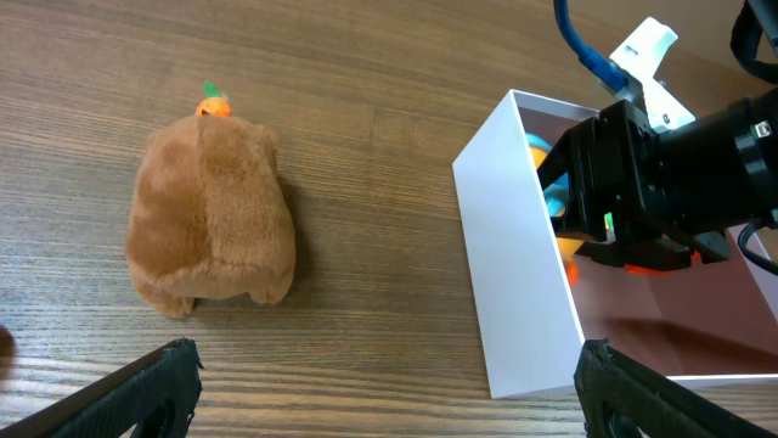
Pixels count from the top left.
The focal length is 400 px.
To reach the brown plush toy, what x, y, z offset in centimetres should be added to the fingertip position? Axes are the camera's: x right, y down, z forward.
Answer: -7.7, -2.9, 7.8
